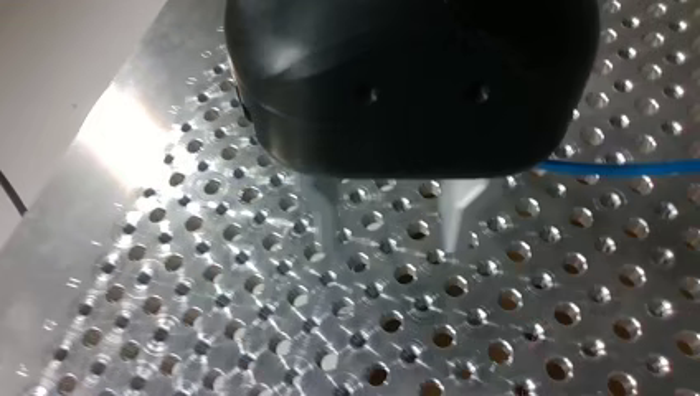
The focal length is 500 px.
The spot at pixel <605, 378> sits 17.0 cm from the camera.
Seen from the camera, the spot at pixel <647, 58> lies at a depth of 22.7 cm.
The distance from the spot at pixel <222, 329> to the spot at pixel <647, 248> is 16.7 cm.
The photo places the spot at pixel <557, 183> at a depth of 20.7 cm.
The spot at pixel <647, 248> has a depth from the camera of 18.8 cm.
